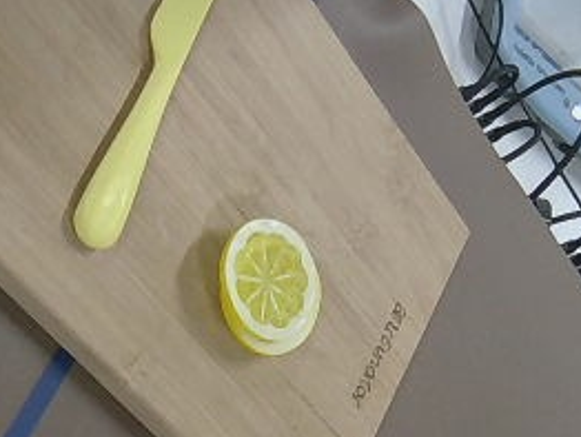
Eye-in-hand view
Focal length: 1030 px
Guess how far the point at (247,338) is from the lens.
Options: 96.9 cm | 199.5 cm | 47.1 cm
47.1 cm

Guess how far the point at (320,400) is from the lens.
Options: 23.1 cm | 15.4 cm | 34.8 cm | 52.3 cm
52.3 cm

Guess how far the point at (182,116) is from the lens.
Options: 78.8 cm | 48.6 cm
48.6 cm

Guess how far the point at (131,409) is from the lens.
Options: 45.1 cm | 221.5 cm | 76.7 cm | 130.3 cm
45.1 cm

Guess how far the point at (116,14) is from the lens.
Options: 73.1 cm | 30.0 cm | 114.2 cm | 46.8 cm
46.8 cm

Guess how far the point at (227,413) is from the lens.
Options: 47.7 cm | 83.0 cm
47.7 cm

